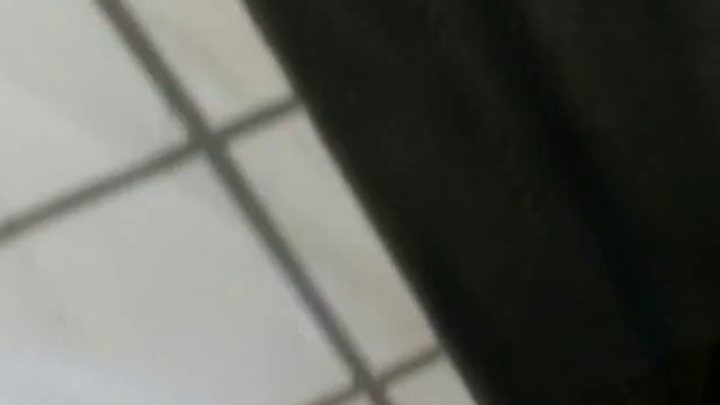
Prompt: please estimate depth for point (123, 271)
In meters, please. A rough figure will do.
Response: 0.12 m, roughly.

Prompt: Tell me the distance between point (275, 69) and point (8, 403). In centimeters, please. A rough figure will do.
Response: Straight line: 6 cm.

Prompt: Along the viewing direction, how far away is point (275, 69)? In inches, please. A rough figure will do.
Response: Roughly 4 in.

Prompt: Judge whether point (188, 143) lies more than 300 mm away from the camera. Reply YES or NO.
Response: NO

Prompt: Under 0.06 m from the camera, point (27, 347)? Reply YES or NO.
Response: NO

